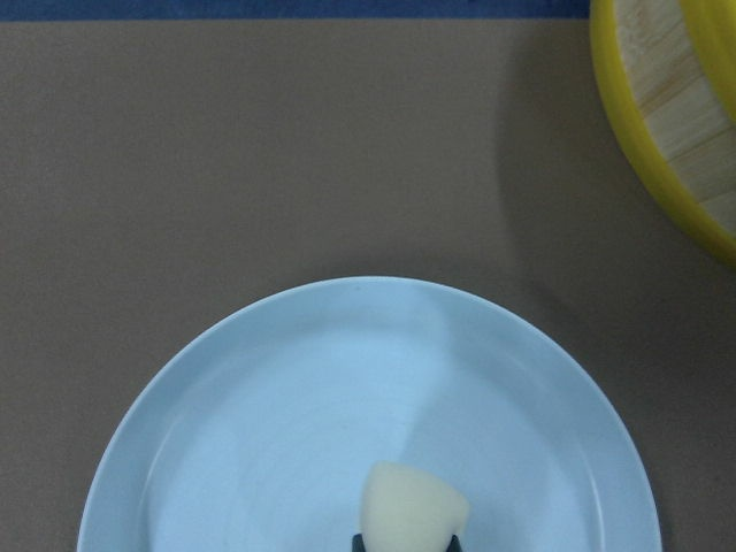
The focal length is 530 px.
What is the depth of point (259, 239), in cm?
19.8
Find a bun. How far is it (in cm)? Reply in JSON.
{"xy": [413, 512], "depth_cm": 15.9}
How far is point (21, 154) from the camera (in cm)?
19.9
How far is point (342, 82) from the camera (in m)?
0.205
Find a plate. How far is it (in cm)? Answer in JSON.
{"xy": [288, 403], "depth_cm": 18.8}
